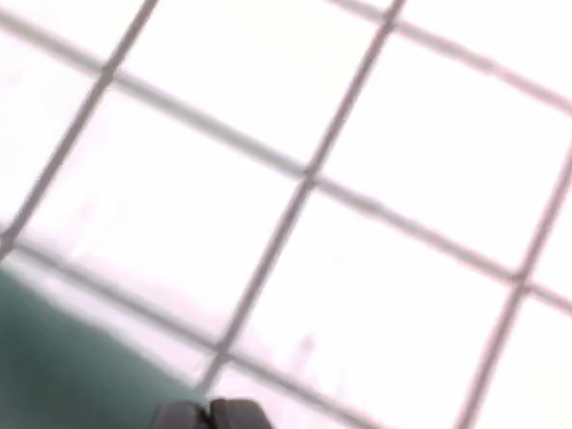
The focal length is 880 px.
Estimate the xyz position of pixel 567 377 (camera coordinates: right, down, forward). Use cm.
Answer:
(5.3, 3.1, 17.3)

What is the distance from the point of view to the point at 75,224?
0.16 m

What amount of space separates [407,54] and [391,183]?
1.11 inches

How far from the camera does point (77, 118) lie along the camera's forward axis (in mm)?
168

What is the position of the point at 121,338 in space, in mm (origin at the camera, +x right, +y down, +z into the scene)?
(-30, 23, 157)

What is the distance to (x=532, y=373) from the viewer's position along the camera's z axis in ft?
0.56

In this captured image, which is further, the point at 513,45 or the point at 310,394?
the point at 513,45

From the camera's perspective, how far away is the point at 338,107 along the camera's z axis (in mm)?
180

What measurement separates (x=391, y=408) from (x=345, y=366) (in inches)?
0.44

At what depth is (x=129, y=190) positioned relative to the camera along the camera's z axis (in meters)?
0.17

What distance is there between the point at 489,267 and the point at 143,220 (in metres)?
0.07

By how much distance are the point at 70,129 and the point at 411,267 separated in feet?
0.23

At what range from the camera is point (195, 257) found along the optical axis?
165mm

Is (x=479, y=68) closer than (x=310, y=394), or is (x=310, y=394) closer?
(x=310, y=394)

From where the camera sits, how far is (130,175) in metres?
0.17

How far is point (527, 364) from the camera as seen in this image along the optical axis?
17.2cm

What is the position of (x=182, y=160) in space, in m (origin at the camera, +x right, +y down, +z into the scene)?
(-0.020, -0.011, 0.170)

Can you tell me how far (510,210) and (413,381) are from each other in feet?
0.13

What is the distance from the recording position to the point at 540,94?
18.9 centimetres

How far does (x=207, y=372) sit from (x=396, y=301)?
0.04m

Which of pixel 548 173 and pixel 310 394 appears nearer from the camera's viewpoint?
pixel 310 394
